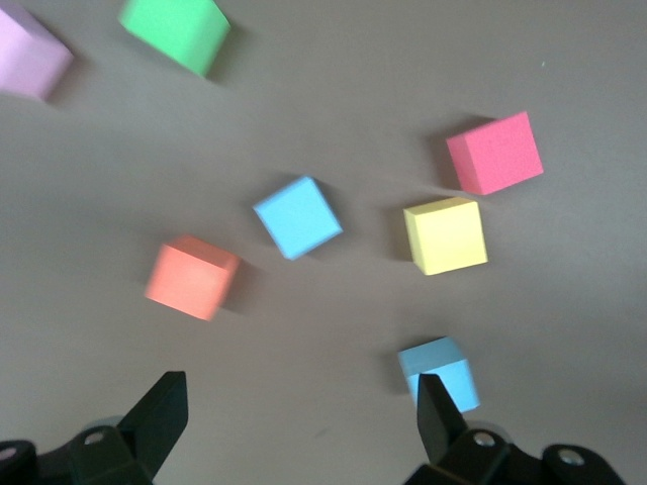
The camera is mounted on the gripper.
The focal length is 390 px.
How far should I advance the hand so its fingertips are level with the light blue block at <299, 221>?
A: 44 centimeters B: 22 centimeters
B
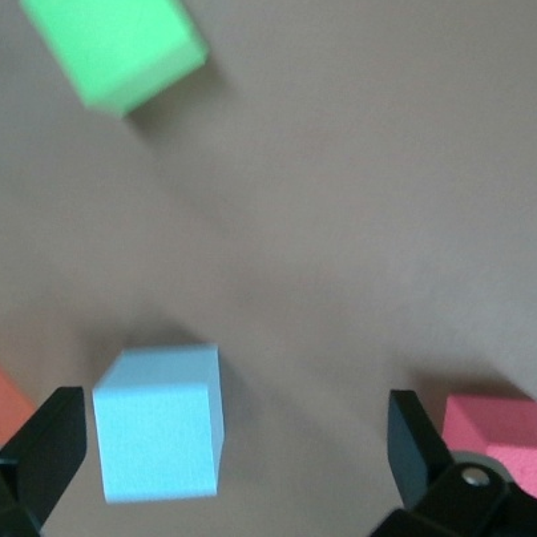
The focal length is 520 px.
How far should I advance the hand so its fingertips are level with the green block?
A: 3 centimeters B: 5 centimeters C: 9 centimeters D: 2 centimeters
C
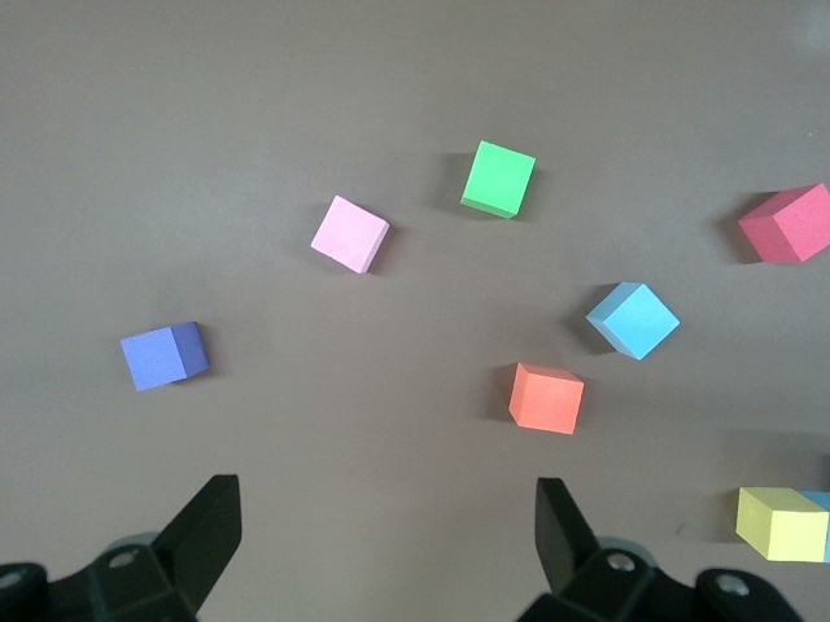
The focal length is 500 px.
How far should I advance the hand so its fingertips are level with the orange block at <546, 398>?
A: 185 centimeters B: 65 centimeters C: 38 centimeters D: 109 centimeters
C
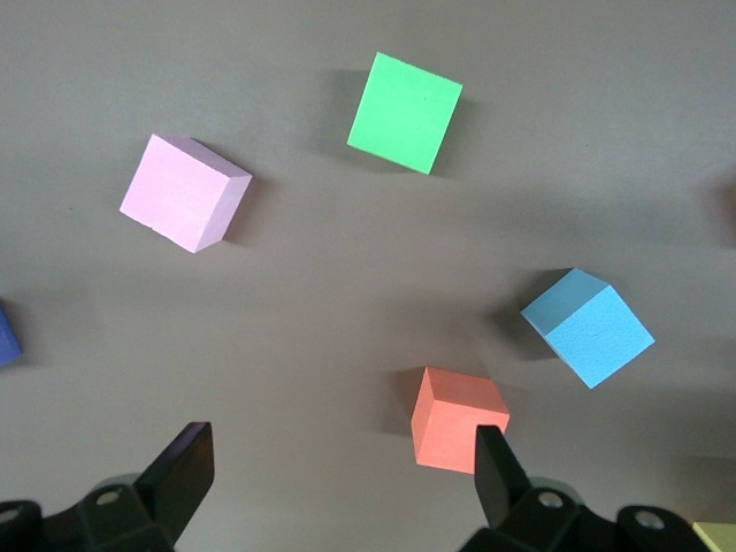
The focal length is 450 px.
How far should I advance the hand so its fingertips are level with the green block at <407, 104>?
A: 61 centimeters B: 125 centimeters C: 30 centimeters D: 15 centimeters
D
